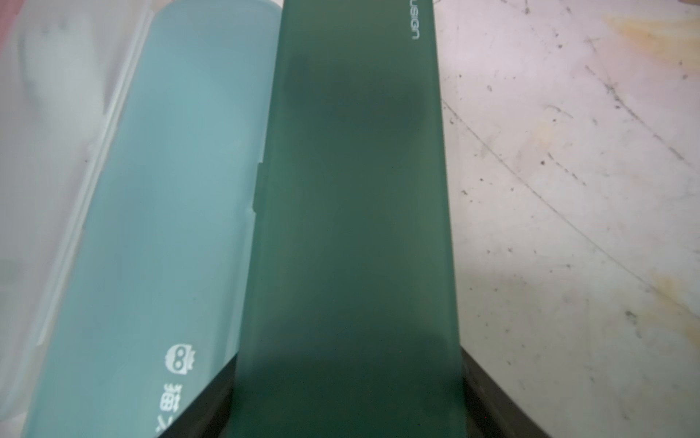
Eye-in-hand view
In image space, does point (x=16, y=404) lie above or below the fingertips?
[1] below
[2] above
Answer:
1
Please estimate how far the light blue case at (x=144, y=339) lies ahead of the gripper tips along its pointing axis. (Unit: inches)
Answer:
0.3 in
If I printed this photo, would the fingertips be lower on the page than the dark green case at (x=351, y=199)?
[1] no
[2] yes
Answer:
2
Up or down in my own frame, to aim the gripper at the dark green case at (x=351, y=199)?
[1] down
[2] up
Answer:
2
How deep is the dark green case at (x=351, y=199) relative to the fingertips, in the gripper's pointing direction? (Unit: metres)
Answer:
0.020 m
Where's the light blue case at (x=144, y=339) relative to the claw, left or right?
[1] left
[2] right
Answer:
1
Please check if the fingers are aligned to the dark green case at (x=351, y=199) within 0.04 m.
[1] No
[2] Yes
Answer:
1
